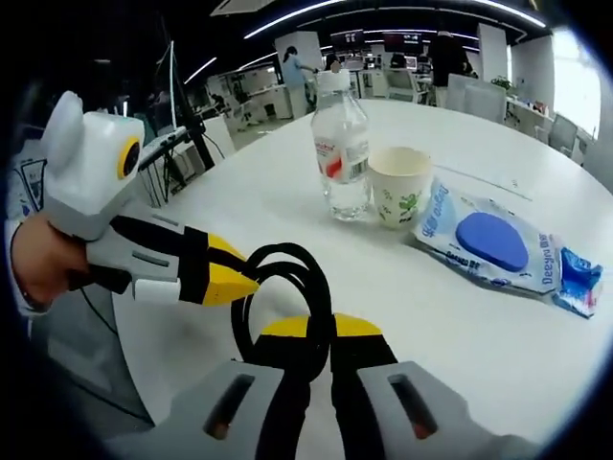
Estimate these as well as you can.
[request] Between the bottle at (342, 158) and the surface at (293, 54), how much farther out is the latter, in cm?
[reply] 223.4 cm
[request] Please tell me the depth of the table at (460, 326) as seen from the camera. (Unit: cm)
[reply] 13.1 cm
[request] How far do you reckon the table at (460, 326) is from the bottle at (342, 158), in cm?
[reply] 19.9 cm
